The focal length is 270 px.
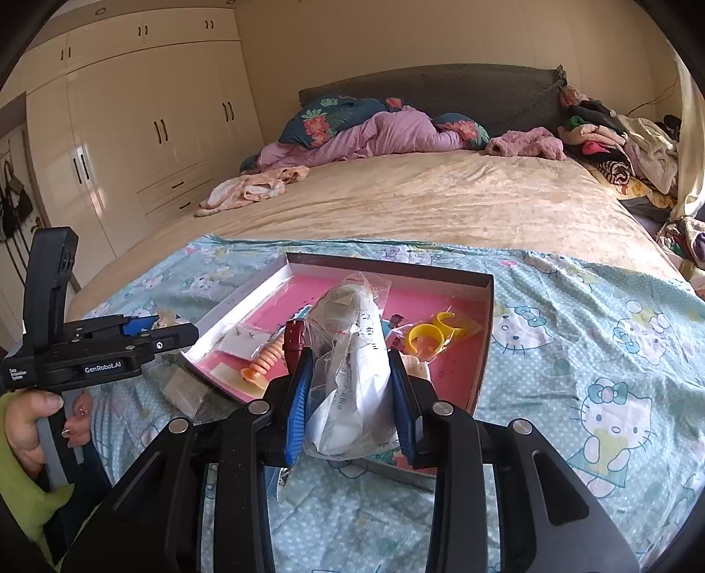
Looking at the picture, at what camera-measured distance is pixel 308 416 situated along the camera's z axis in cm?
9.1

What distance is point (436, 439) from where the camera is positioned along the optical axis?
0.217 feet

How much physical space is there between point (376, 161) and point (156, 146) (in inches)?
73.87

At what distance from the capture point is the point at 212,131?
80.34 inches

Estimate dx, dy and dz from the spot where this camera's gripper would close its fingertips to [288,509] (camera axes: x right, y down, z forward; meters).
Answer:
(-0.047, 0.130, 0.021)

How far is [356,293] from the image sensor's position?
11.3cm

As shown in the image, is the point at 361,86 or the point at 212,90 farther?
the point at 212,90

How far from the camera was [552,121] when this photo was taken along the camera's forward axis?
1.14m

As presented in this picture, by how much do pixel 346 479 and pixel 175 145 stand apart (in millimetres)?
2601

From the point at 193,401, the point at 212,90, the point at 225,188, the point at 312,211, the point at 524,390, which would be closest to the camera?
the point at 524,390

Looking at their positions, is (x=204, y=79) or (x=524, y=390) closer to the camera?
(x=524, y=390)

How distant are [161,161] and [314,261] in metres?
2.26

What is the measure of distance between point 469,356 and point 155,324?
286 millimetres

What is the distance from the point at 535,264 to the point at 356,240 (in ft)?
1.00

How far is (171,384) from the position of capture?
0.802ft

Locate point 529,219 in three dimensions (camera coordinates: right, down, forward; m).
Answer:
(0.378, -0.147, 0.465)

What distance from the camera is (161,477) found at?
0.04 meters

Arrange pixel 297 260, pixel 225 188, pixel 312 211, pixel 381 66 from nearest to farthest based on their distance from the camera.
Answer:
1. pixel 297 260
2. pixel 312 211
3. pixel 225 188
4. pixel 381 66

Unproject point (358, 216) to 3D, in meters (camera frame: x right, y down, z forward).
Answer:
(0.018, -0.162, 0.589)

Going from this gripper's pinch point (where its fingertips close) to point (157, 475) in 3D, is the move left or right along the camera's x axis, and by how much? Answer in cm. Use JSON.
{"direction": "left", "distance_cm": 5.1}

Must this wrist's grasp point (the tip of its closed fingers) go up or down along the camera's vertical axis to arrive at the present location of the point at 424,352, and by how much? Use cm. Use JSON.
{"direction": "down", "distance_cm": 2.2}

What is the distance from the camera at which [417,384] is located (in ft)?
0.30

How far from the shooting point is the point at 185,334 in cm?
18.6

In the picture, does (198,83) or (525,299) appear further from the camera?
(198,83)

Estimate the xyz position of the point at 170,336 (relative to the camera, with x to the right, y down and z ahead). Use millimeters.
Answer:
(-139, 36, 174)

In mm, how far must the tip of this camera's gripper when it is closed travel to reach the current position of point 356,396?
38

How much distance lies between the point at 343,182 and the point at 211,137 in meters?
2.03
